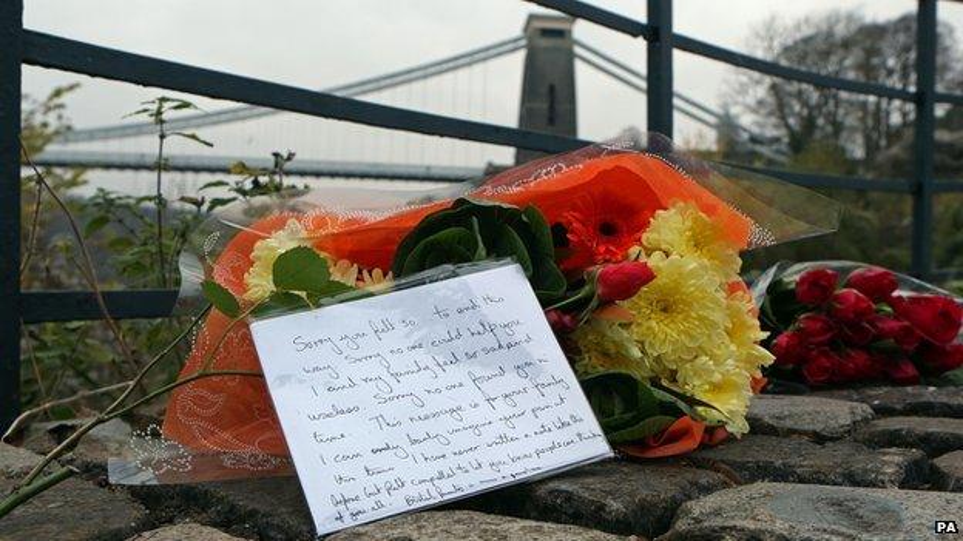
Which of the cellophane wrapper @ x=374, y=235 and the stone paving block @ x=815, y=463 is the physically bigger object?
a: the cellophane wrapper b: the stone paving block
a
How wide must the gripper open to fit around the orange cellophane wrapping?
a: 0.61 meters b: 0.28 meters
b
Depth reading at the stone paving block @ x=815, y=463?
a: 2.21 meters b: 1.17 meters c: 0.62 meters
b
